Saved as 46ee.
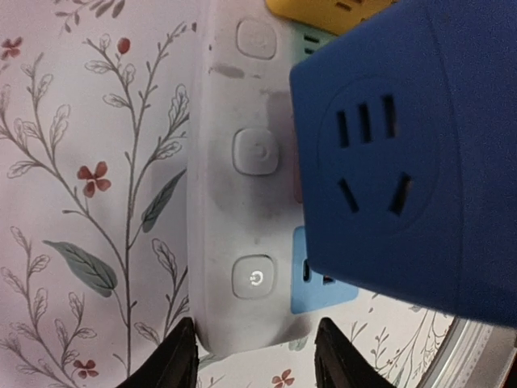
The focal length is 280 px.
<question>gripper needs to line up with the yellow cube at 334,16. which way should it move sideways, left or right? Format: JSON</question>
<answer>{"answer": "right"}</answer>
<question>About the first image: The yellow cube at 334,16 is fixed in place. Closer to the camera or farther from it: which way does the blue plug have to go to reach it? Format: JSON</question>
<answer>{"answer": "farther"}</answer>
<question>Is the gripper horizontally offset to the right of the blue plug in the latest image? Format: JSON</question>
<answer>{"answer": false}</answer>
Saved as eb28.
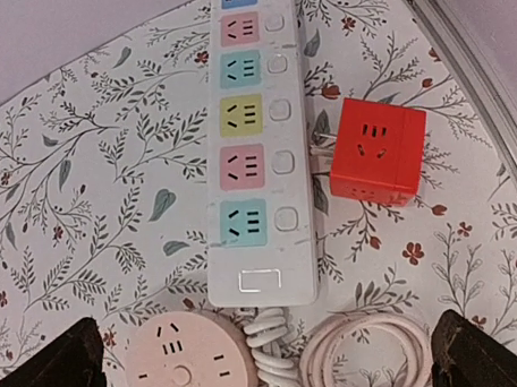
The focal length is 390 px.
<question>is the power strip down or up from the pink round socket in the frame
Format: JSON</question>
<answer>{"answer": "up"}</answer>
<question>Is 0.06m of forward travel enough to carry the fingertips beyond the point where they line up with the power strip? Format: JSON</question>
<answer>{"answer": false}</answer>
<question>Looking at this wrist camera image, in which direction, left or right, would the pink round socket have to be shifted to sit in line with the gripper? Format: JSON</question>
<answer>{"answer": "right"}</answer>
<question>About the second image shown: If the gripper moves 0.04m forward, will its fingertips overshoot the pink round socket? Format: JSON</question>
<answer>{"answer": false}</answer>
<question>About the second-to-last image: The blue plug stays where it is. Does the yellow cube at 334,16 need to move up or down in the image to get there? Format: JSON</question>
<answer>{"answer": "down"}</answer>
